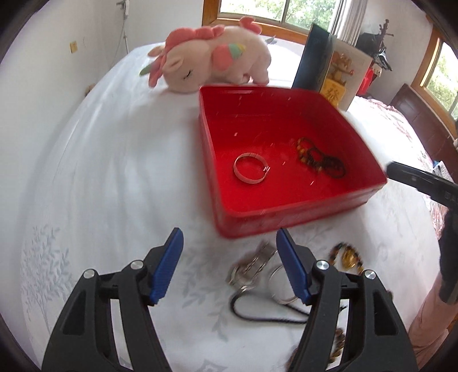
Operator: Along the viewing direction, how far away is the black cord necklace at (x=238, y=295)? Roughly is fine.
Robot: The black cord necklace at (x=238, y=295) appears at a camera distance of 0.16m.
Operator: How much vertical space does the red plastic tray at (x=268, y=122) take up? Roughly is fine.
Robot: The red plastic tray at (x=268, y=122) stands 0.07m high.
